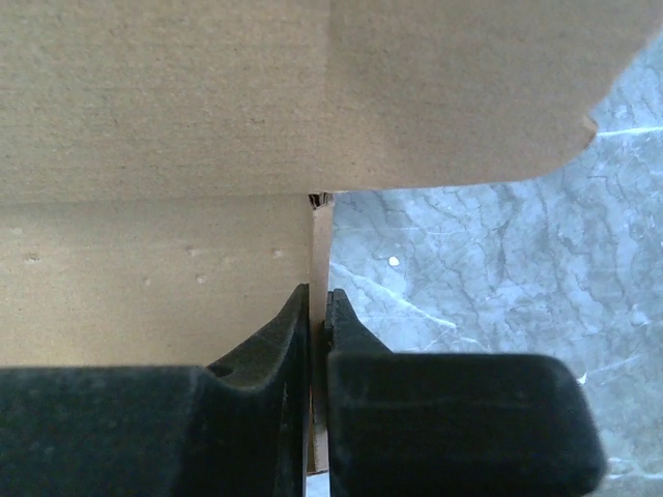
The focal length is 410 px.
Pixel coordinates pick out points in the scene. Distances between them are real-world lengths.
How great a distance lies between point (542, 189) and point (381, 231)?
6.8 cm

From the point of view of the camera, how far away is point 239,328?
15.8cm

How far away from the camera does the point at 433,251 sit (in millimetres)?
167

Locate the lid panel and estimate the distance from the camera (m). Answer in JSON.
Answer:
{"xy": [311, 94], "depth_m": 0.072}

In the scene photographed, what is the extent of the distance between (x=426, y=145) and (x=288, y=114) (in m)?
0.027

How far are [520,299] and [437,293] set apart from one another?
0.041 metres

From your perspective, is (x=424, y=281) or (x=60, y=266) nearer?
(x=60, y=266)

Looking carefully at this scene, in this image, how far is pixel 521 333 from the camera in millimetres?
193

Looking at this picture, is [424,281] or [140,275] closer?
[140,275]

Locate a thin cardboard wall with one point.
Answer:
(321, 238)

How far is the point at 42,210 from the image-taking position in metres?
0.126

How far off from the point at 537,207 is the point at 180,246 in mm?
139

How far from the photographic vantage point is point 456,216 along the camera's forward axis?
162 millimetres

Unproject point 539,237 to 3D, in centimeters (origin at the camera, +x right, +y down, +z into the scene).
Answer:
(8.5, -0.3, 17.3)

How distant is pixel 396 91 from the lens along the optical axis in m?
0.072

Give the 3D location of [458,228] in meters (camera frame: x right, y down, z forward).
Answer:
(0.048, -0.007, 0.164)

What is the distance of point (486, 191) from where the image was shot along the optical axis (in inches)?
6.30

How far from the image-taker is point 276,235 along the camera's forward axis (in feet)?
0.496

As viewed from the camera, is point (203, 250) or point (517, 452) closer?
point (517, 452)
